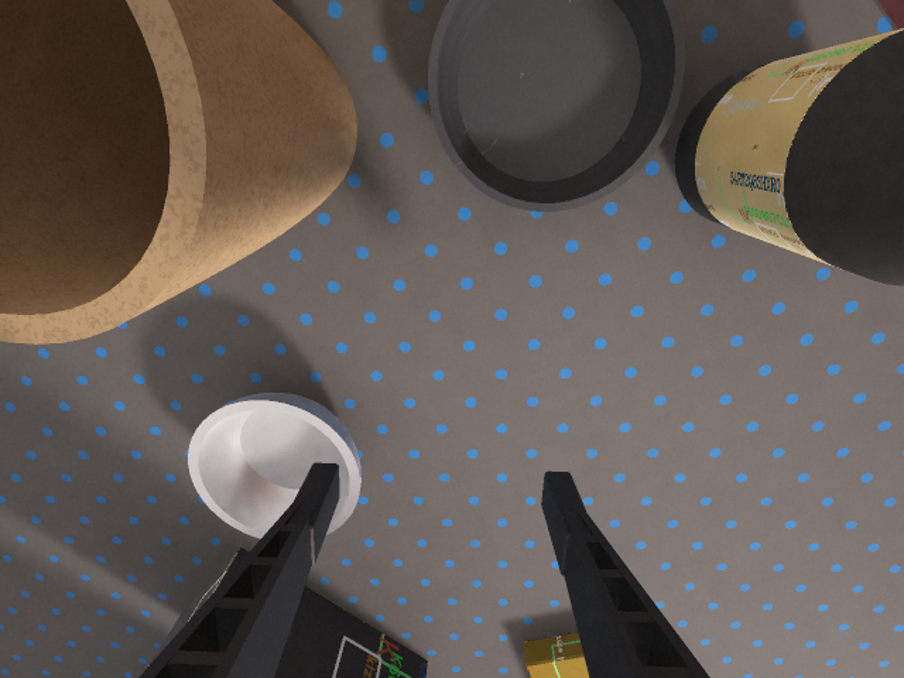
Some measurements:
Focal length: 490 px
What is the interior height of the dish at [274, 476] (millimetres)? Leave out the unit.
17

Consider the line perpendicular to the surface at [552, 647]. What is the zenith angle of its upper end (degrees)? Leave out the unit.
90

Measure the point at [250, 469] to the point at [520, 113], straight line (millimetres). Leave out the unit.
158

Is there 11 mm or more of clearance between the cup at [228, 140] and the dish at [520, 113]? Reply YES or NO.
YES.

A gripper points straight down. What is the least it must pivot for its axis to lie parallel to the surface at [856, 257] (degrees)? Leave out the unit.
25

